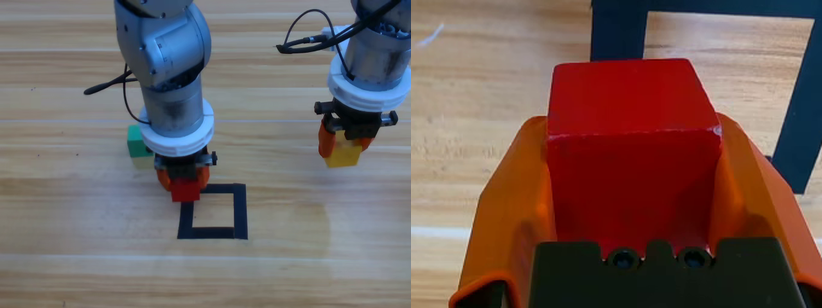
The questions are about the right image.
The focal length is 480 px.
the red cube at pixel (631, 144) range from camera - 11.1 centimetres
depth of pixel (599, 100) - 12.0 centimetres
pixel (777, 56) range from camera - 18.2 centimetres
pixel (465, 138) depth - 19.5 centimetres
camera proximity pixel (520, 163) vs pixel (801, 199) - pixel (520, 163)
